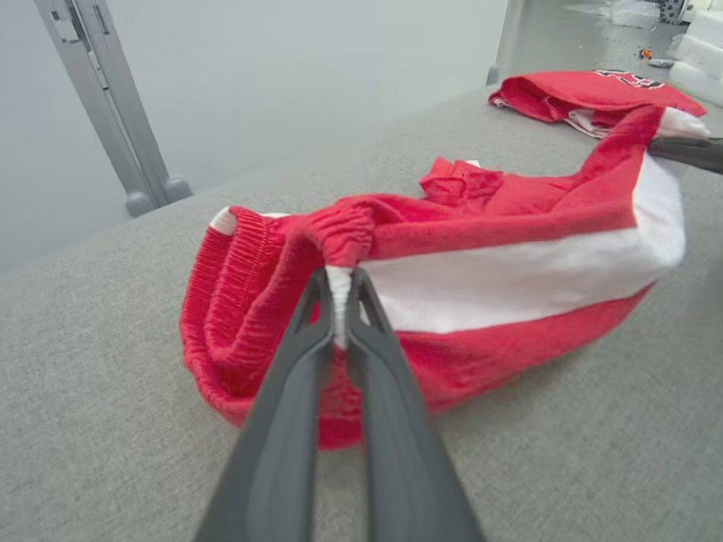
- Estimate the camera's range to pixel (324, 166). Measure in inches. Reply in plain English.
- Roughly 14.5 inches from the viewpoint.
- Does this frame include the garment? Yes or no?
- Yes.
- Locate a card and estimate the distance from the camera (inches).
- I can't find the card in this picture.
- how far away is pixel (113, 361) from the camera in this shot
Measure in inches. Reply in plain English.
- Roughly 7.7 inches from the viewpoint.
